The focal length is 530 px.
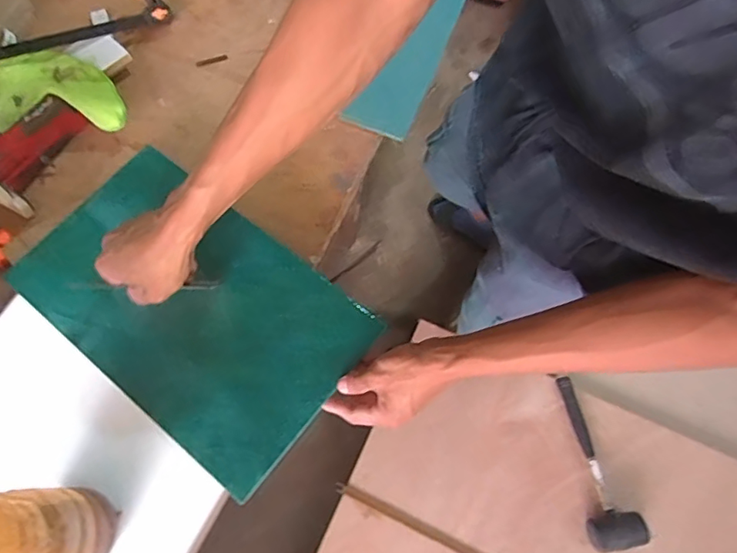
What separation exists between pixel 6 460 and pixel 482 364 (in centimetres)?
50.6

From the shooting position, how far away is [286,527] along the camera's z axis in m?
1.254

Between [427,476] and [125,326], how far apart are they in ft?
1.850

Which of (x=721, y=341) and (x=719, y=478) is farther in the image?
(x=719, y=478)

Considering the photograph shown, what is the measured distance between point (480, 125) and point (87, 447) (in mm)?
560

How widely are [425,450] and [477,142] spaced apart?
1.788 ft

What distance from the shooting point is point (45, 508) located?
41.2 centimetres

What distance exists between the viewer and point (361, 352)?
1.994ft

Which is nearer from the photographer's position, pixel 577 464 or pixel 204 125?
pixel 204 125

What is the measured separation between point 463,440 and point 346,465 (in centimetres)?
49.5

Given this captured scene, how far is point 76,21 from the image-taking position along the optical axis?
81.3 centimetres

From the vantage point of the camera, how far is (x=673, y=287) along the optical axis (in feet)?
1.427

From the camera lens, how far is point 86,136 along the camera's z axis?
2.442 ft

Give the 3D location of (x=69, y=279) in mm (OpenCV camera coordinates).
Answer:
(-358, 4, 612)

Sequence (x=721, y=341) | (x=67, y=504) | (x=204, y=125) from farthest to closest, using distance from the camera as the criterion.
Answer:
(x=204, y=125)
(x=67, y=504)
(x=721, y=341)

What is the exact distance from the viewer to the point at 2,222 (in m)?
0.699

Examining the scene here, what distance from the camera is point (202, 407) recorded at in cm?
57.4

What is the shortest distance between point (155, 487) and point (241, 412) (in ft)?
0.382

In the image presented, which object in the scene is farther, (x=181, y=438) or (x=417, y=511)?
(x=417, y=511)

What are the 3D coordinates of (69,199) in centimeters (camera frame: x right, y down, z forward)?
(-40.3, -10.5, 68.9)

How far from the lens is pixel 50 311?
23.76 inches

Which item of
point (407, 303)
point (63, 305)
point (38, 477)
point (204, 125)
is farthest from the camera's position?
point (407, 303)

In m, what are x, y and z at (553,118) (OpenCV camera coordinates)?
(0.144, -0.124, 0.432)
